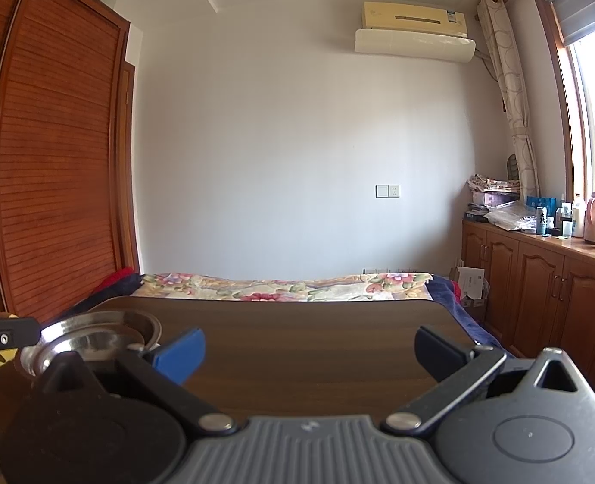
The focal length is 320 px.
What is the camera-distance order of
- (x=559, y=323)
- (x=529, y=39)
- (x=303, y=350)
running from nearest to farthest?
(x=303, y=350) → (x=559, y=323) → (x=529, y=39)

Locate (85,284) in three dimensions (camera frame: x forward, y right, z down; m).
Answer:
(1.109, -0.886, 0.167)

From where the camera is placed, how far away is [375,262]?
223.3cm

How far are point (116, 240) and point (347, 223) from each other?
1.490 metres

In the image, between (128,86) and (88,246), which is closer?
(88,246)

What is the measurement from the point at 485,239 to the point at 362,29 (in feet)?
5.203

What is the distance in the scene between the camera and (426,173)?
82.61 inches

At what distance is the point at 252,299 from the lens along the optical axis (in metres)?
1.350

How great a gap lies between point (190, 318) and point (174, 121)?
2.134 meters

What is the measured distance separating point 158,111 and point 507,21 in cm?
268.2

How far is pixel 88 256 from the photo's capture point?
1141mm

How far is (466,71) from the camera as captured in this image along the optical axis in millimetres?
1926

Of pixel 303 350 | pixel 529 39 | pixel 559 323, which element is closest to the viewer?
pixel 303 350

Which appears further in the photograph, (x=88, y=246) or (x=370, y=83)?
(x=370, y=83)

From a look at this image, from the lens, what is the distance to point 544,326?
1117 millimetres

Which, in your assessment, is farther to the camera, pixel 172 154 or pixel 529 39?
pixel 172 154

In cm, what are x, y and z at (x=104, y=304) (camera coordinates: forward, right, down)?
(57.9, -41.1, 12.7)

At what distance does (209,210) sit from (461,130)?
194.2cm

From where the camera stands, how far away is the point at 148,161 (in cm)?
226.8

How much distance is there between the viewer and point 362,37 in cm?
179.2

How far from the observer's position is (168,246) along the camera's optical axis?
236.5cm

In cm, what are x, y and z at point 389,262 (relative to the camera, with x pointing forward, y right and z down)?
(222.4, 65.8, 14.4)

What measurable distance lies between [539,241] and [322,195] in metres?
1.423
